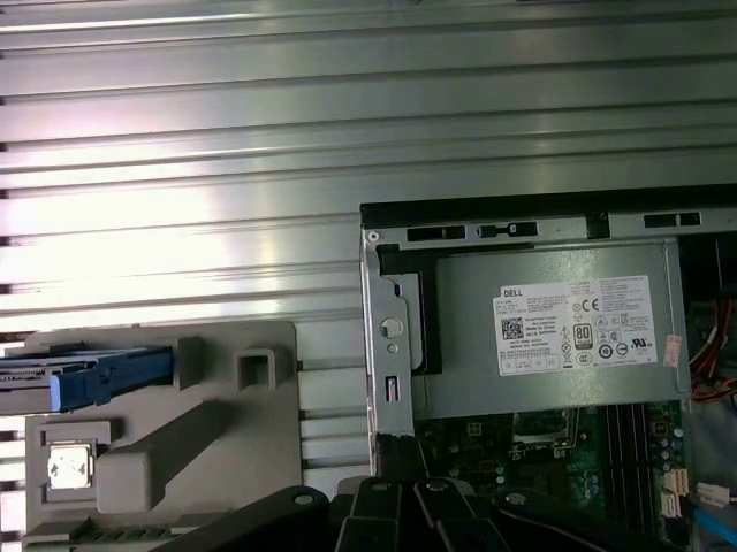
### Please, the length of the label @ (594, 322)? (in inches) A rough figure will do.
3 in.

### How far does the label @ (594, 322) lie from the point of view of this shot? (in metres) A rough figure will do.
0.22 m.

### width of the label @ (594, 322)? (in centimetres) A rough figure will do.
4 cm.

